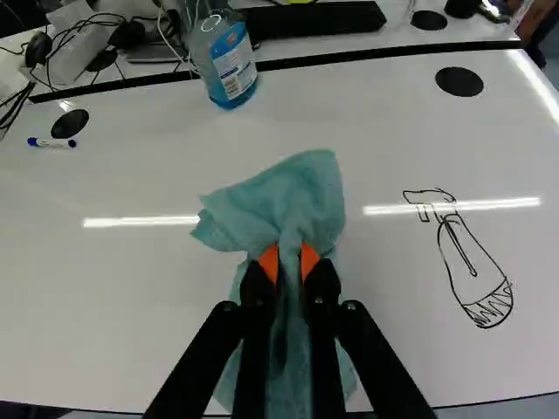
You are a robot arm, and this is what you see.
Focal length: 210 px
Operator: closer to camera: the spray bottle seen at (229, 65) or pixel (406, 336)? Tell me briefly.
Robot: Pixel (406, 336), by the look of it.
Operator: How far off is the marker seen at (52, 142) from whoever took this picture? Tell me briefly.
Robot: The depth is 16.5 inches.
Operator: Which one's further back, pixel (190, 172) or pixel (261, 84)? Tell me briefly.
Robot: Farther: pixel (261, 84)
